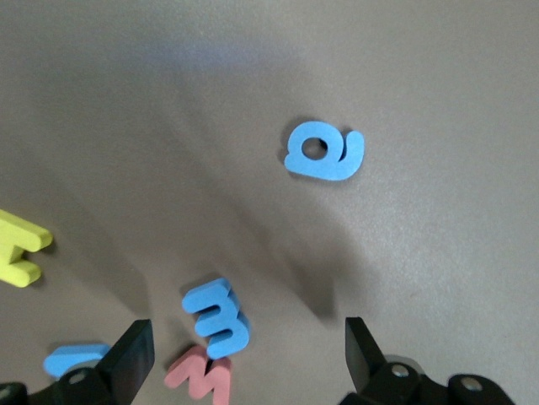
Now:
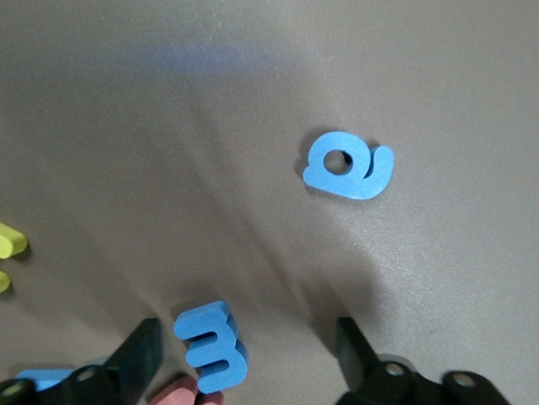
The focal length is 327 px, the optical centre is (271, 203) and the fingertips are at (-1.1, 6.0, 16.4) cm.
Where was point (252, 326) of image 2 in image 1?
[251, 298]
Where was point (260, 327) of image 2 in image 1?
[258, 299]
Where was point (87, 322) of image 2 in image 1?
[109, 304]
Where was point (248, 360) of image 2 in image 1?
[250, 328]
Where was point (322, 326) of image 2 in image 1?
[313, 297]
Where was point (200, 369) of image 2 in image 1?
[208, 338]
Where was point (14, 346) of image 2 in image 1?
[50, 327]
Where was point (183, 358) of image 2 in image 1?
[192, 330]
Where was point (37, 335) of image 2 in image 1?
[68, 317]
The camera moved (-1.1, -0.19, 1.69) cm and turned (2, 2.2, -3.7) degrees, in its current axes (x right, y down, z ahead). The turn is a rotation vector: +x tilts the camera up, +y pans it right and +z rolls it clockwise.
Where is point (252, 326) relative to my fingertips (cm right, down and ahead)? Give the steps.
In image 1: (251, 298)
Lens distortion: small
Corrected for the turn = (251, 298) rotated by (-2, -2.2, 3.7) degrees = (232, 309)
Parallax in x = 232 − 252 = -20 px
Pixels from centre = 232 − 271 = -39 px
Depth = (focal length × move right − pixels from centre × move ahead) ÷ parallax = (327 × (-1.1) − (-39) × 1.69) ÷ (-20) = (-359.7 − (-65.91)) ÷ (-20) = -293.79 ÷ (-20) = 14.7 cm
Right of the camera = (x − centre x) × depth ÷ focal length = (252 − 271) × 14.7 ÷ 327 = -0.9 cm
Down from the camera = (y − centre y) × depth ÷ focal length = (326 − 203) × 14.7 ÷ 327 = 5.5 cm
Offset = (right, down, depth) − fingertips = (-0.9, 5.5, 14.7) − (-1.1, 6.0, 16.4) = (0.2, -0.5, -1.7) cm
Between the fingers? yes
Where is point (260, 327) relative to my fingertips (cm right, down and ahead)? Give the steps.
In image 1: (258, 299)
Lens distortion: small
Corrected for the turn = (258, 299) rotated by (-2, -2.2, 3.7) degrees = (239, 310)
Parallax in x = 239 − 260 = -21 px
Pixels from centre = 239 − 271 = -32 px
Depth = (focal length × move right − pixels from centre × move ahead) ÷ parallax = (327 × (-1.1) − (-32) × 1.69) ÷ (-21) = (-359.7 − (-54.08)) ÷ (-21) = -305.62 ÷ (-21) = 14.6 cm
Right of the camera = (x − centre x) × depth ÷ focal length = (260 − 271) × 14.6 ÷ 327 = -0.5 cm
Down from the camera = (y − centre y) × depth ÷ focal length = (327 − 203) × 14.6 ÷ 327 = 5.5 cm
Offset = (right, down, depth) − fingertips = (-0.5, 5.5, 14.6) − (-1.1, 6.0, 16.4) = (0.6, -0.5, -1.8) cm
Between the fingers? yes
